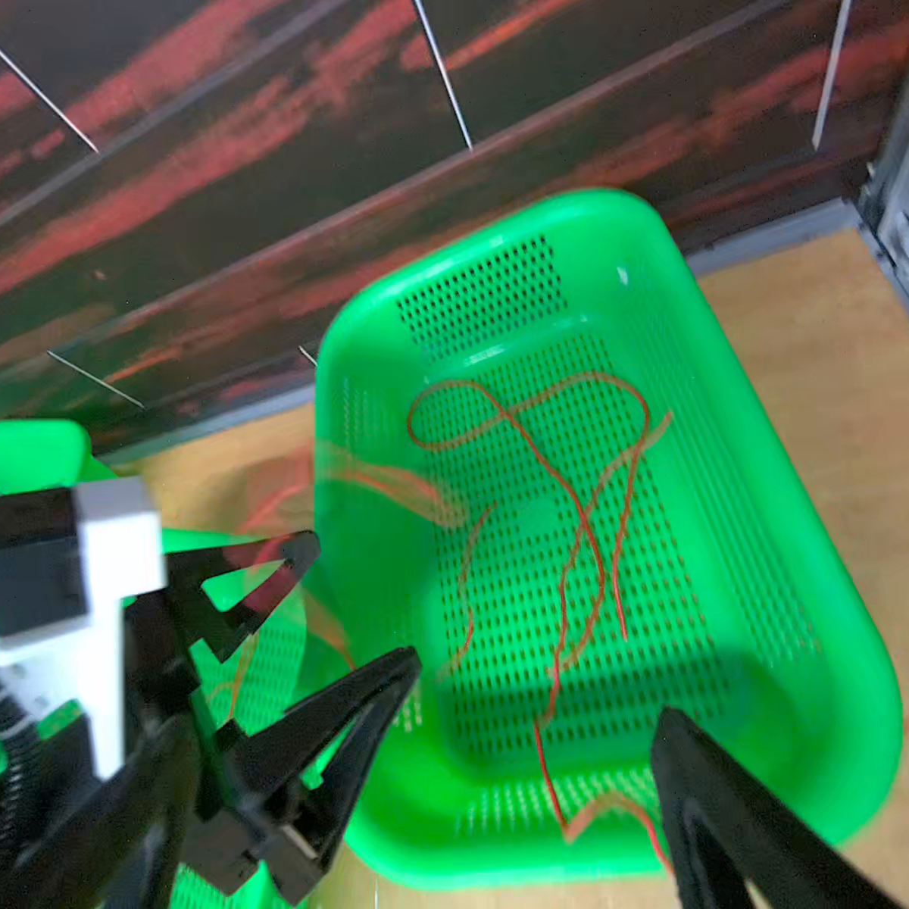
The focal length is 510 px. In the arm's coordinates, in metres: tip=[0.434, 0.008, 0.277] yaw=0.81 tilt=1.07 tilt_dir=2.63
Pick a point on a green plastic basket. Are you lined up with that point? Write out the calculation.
Green plastic basket: pixel (568, 292)
Going straight down, the gripper lands at: (598, 765)
Gap right in the image ≈ 0.038 m, after correcting for the viewing angle (in raw pixels, the point is left of the landing spot)
Gap up in the image ≈ 0.311 m
Image right, in the arm's axes = (cos(yaw), sin(yaw)) = (cos(0.81), sin(0.81)) = (0.689, 0.724)
Image up, in the arm's axes = (-sin(yaw), cos(yaw)) = (-0.724, 0.689)
Move = gap right · image right + gap up · image up = 0.038 · (0.689, 0.724) + 0.311 · (-0.724, 0.689) = (-0.199, 0.242) m
New position = tip + move = (0.434, 0.008) + (-0.199, 0.242) = (0.235, 0.250) m
Length of the move = √((-0.199)² + 0.242²) = 0.313 m
Lined up (within 0.02 m)? 0.313 ≥ 0.02, so no
